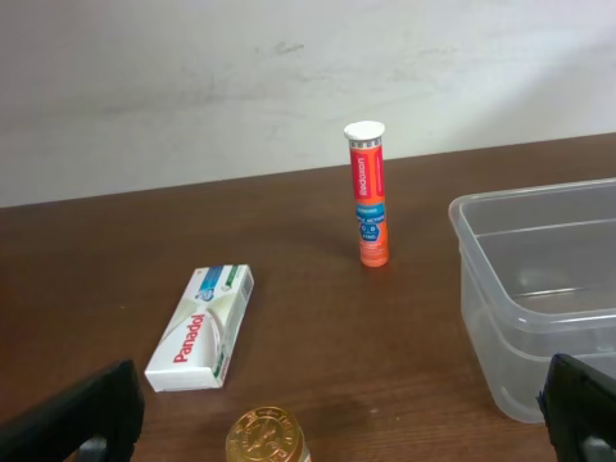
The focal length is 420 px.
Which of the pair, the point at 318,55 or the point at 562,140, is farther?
the point at 562,140

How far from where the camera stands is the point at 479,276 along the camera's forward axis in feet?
0.76

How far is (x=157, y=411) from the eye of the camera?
0.30 metres

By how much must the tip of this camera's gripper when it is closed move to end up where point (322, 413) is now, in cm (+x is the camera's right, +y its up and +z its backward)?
(0.2, -8.8, -18.3)

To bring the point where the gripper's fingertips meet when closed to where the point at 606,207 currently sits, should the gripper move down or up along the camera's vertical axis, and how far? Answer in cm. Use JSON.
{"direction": "up", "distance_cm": 5.2}

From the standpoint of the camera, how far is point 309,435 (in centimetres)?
26.6

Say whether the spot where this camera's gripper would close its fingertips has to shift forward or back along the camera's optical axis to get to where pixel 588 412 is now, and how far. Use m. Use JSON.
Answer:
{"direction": "back", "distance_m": 0.021}

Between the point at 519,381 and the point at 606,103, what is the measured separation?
0.53 metres

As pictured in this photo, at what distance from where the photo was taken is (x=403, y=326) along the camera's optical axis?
1.087ft

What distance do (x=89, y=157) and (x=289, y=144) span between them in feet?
0.95

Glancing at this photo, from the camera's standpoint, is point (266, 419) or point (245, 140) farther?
point (245, 140)

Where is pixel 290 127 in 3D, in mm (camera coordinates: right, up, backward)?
(-23, 146, -596)

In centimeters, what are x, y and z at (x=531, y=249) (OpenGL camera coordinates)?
(17.7, -1.5, -31.3)

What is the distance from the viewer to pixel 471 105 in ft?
1.87

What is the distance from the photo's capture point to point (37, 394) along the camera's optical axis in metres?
0.34

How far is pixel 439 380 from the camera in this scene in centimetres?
28.3

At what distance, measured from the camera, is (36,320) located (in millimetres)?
417

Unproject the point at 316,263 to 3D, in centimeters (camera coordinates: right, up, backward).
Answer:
(0.9, -3.3, -42.2)

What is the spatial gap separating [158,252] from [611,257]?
1.476 feet

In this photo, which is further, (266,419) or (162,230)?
(162,230)

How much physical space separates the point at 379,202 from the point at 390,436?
0.625 ft

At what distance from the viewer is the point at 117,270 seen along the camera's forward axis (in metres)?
0.47

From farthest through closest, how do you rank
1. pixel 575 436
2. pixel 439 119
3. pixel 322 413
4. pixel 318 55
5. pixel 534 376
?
1. pixel 439 119
2. pixel 318 55
3. pixel 322 413
4. pixel 534 376
5. pixel 575 436

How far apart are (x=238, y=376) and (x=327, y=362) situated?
0.07 m

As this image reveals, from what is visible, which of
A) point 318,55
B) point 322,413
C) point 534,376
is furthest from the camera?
point 318,55

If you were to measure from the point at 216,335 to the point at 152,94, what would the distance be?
39.2 centimetres

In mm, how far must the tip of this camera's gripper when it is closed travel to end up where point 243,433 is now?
147
